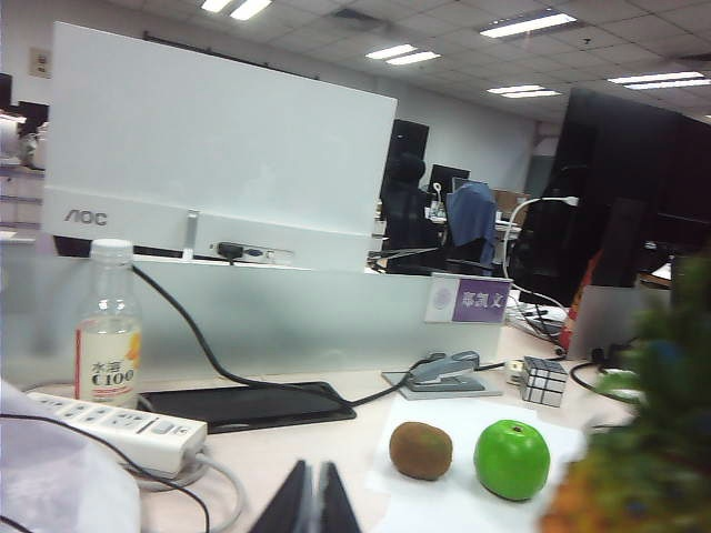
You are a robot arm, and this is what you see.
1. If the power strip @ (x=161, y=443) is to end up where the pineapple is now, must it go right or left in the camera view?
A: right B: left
A
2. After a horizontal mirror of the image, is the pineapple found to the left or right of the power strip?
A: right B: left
B
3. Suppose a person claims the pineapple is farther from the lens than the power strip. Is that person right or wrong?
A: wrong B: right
A
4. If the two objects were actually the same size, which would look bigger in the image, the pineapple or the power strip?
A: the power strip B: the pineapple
B
